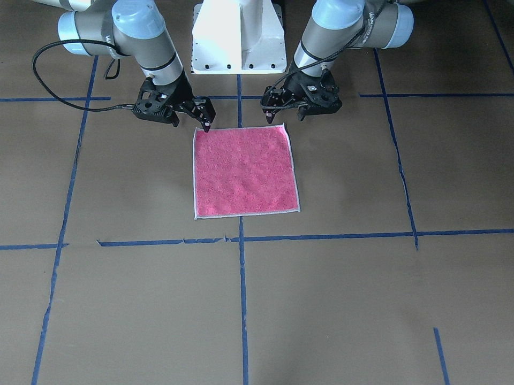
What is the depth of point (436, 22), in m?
1.140
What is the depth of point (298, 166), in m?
0.918
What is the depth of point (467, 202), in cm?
89.7
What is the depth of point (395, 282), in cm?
81.0
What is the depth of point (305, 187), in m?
0.891
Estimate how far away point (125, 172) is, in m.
0.888
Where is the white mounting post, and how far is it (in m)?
(228, 36), 1.004 m
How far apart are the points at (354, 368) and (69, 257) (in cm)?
64.0
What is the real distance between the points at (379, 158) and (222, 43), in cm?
53.8
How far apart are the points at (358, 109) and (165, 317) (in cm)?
70.9
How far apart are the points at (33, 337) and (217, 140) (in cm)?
57.5
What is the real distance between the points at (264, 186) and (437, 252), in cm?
42.6
